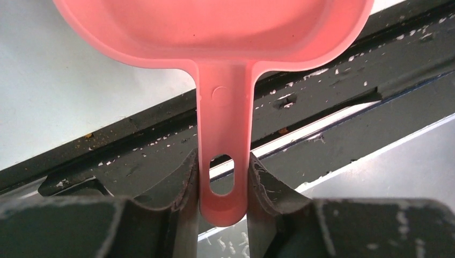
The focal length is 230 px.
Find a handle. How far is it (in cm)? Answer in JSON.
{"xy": [225, 88], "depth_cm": 10.3}
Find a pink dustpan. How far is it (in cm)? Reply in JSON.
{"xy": [228, 40], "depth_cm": 12.1}
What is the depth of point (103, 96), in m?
0.17
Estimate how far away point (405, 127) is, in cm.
26.2
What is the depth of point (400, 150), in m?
0.28
